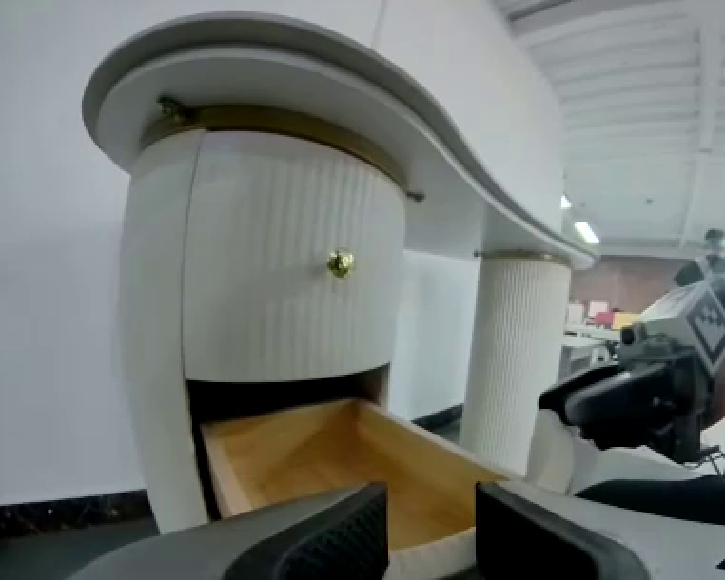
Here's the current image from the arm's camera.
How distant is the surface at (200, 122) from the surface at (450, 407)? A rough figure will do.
1.36 metres
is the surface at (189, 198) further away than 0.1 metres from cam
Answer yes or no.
yes
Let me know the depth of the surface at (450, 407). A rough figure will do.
1.26 metres
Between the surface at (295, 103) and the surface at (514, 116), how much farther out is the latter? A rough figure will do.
1.24 metres
